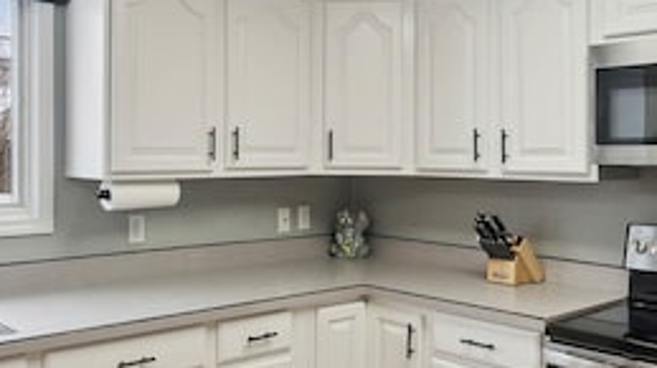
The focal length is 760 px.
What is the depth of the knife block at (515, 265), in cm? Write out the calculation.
Opposite edges: (484, 269), (544, 269)
Physical size ≈ 22.6 cm
Size in pixels = 544 - 484 = 60 px
Distance = focal length * physical size / size in pixels = 760 * 22.6 / 60 = 286.3 cm
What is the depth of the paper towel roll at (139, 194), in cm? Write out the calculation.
Opposite edges: (96, 197), (181, 195)
Physical size ≈ 30.4 cm
Size in pixels = sqrt((181 - 96)^2 + (197 - 195)^2) = 85 px
Distance = focal length * physical size / size in pixels = 760 * 30.4 / 85 = 271.8 cm
